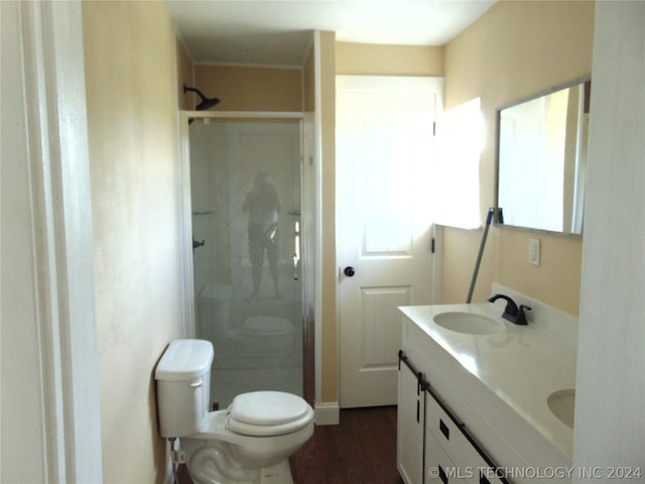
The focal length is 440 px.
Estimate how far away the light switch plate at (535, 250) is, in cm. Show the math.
Edge pixels: (535, 238), (534, 265)
Actual span ≈ 11.7 cm
Span in the image = sqrt((535 - 534)^2 + (265 - 238)^2) = 27 px
Depth = focal length * actual span / span in the image = 440 * 11.7 / 27 = 190.7 cm
